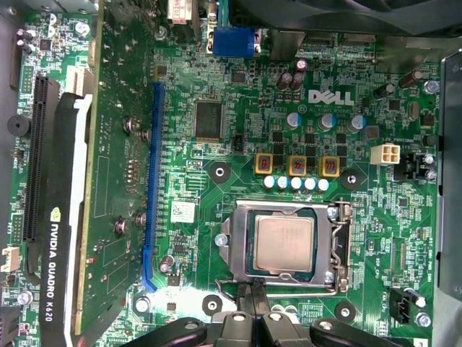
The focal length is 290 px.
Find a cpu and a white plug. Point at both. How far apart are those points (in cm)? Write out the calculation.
Cpu: at (283, 243), depth ≈ 15.6 cm
White plug: at (390, 152), depth ≈ 15.1 cm
Difference in the image plane ≈ 7.5 cm
Depth difference = 15.6 - 15.1 = 0.5 cm
Distance = sqrt(difference in the image plane^2 + depth difference^2) = sqrt(7.5^2 + 0.5^2) = 7.5 cm
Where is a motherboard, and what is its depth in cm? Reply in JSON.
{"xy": [217, 94], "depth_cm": 16.4}
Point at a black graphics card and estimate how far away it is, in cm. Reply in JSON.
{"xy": [55, 216], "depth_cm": 9.2}
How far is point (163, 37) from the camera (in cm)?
16.4
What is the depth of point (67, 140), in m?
0.092
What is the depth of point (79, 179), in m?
0.091
